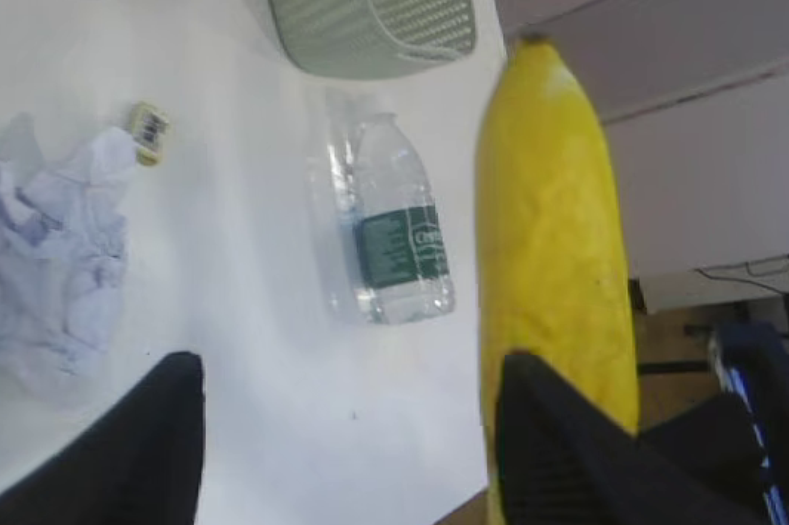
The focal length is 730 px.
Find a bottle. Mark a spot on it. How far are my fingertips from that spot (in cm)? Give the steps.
Where the fingertips would meet: pixel (353, 403), depth ≈ 12.0 cm
Bottle: pixel (406, 287), depth ≈ 51.1 cm
Ahead = object depth - fingertip depth = 51.1 - 12.0 = 39.1 cm
Right of the fingertips ≈ 4.5 cm
Down from the fingertips ≈ 2.2 cm
Distance = √(ahead² + right² + down²) = √(39.1² + 4.5² + 2.2²) = 39.4 cm
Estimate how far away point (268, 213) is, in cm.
48.7
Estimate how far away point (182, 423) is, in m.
0.10
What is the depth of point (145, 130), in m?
0.41
